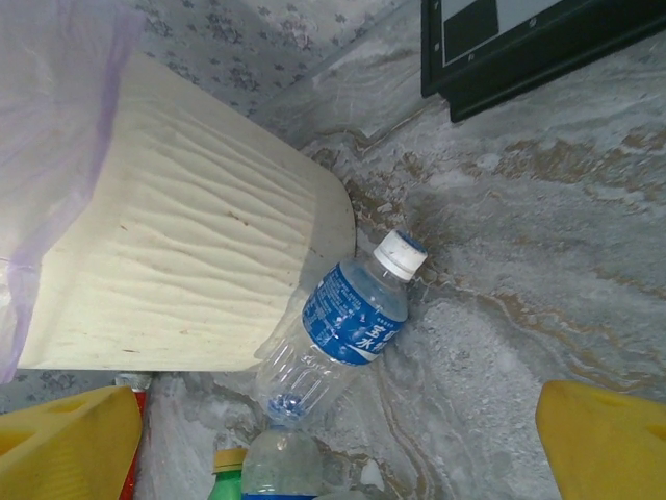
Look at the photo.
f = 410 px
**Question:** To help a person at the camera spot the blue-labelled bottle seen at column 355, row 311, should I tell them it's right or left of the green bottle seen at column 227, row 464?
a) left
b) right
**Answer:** b)

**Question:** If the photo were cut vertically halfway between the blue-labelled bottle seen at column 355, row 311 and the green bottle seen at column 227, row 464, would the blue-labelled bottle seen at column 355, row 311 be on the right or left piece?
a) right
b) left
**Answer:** a)

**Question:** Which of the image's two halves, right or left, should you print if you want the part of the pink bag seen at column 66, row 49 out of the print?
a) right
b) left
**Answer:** a)

